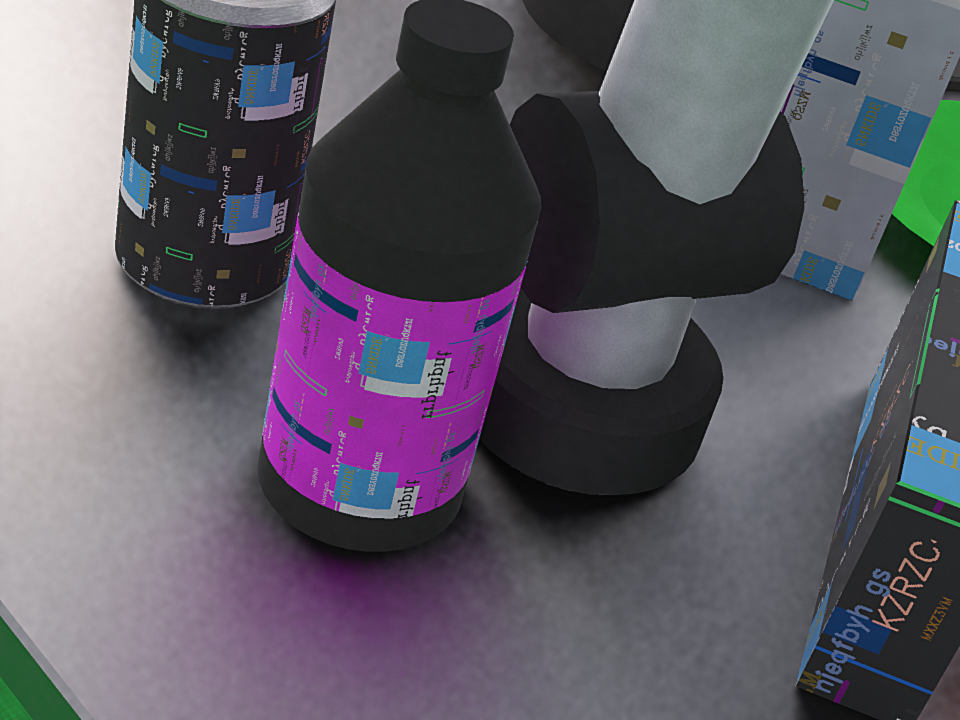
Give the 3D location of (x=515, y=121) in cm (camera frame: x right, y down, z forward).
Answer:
(1.1, -7.7, 52.5)

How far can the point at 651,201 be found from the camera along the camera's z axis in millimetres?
490

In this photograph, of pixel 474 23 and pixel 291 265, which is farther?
pixel 291 265

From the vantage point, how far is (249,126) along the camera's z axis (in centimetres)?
54.0

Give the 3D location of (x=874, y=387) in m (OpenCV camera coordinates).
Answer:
(0.149, 0.010, 0.615)

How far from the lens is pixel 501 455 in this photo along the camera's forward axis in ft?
1.812

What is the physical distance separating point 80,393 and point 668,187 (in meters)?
0.207

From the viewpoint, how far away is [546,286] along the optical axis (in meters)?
0.517

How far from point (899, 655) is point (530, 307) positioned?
0.171 metres

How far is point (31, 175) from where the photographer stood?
0.632 meters

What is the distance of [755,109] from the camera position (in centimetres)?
47.4

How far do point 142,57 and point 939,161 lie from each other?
1.365 ft

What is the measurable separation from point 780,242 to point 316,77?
6.49 inches

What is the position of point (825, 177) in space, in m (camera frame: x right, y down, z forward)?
(0.139, -0.074, 0.655)

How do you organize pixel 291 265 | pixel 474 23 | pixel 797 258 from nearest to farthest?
pixel 474 23, pixel 291 265, pixel 797 258

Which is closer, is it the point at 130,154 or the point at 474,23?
the point at 474,23

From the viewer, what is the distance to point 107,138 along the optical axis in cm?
66.3

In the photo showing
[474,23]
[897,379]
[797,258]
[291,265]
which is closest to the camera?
[474,23]

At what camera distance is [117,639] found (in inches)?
18.30

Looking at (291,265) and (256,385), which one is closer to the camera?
(291,265)

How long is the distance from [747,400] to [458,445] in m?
0.158

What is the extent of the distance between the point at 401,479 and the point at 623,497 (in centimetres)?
9.7

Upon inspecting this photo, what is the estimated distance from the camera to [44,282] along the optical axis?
58.3cm
